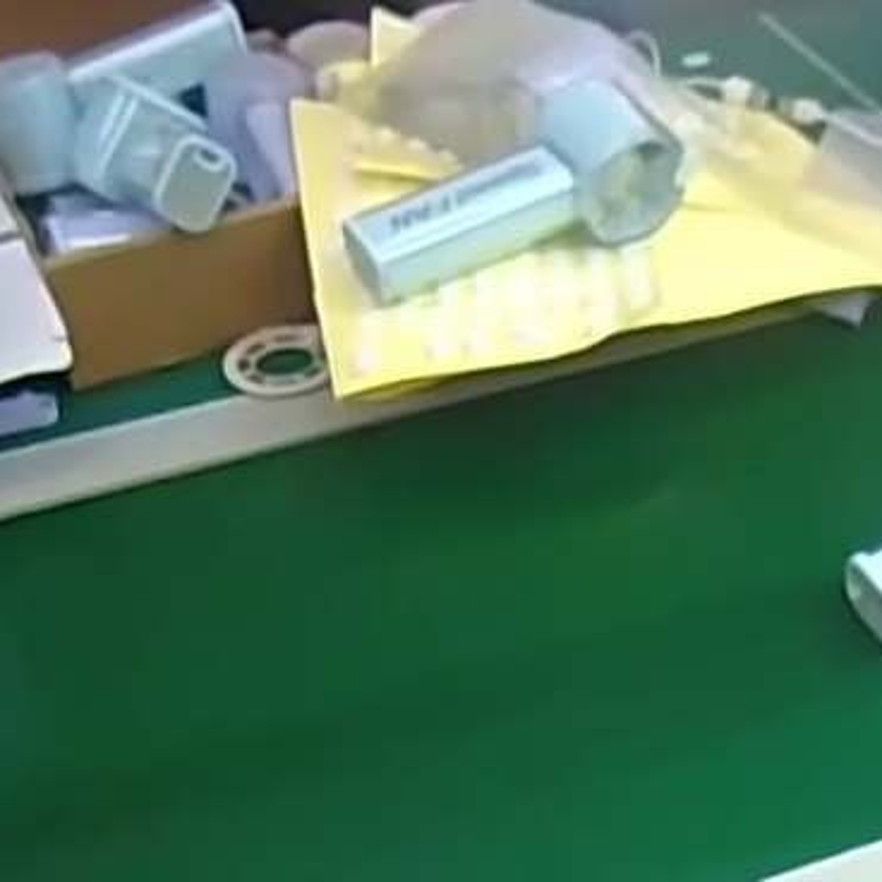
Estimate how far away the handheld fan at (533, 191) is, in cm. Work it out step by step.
Endpoints: (378, 301), (663, 126)
Actual size ≈ 15.0 cm
Size in pixels = √((663 - 378)² + (301 - 126)²) = 334 px
Focal length ≈ 1530 px
Depth = focal length · actual size / size in pixels = 1530 · 15.0 / 334 = 68.7 cm
